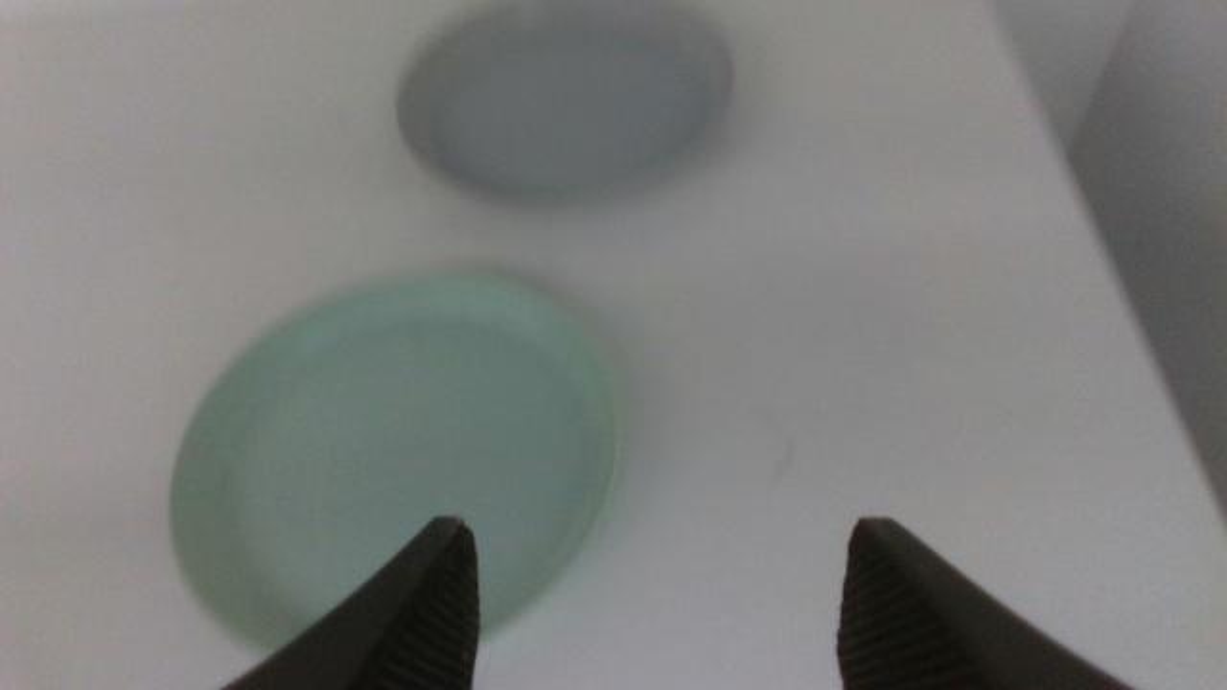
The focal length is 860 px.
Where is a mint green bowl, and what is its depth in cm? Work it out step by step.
Location: (415, 405)
Endpoints: (175, 475), (615, 440)
Size in pixels = sqrt((615 - 175)^2 + (475 - 440)^2) = 441 px
True size: about 19.1 cm
Distance from the camera = focal length * true size / size in pixels = 860 * 19.1 / 441 = 37.2 cm
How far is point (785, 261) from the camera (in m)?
0.409
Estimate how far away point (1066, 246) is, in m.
0.396
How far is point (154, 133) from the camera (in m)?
0.508
